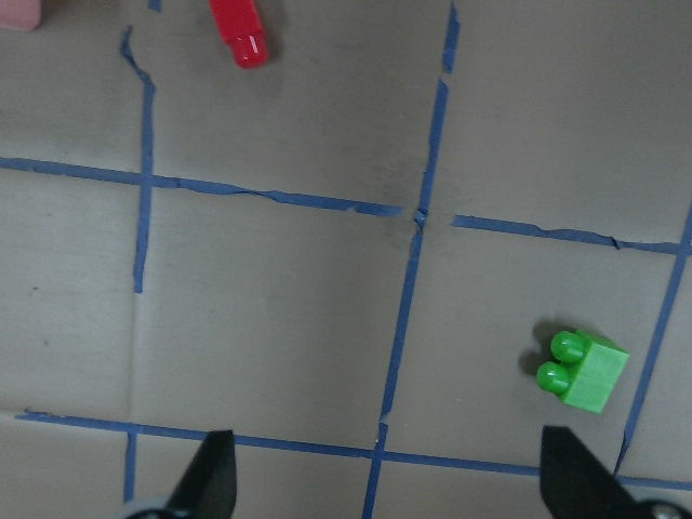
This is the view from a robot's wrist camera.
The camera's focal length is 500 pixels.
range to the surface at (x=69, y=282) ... 45.0 cm.
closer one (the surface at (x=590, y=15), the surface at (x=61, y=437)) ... The surface at (x=590, y=15).
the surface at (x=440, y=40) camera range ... 40.6 cm.
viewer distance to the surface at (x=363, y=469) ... 49.9 cm.
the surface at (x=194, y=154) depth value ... 42.5 cm.
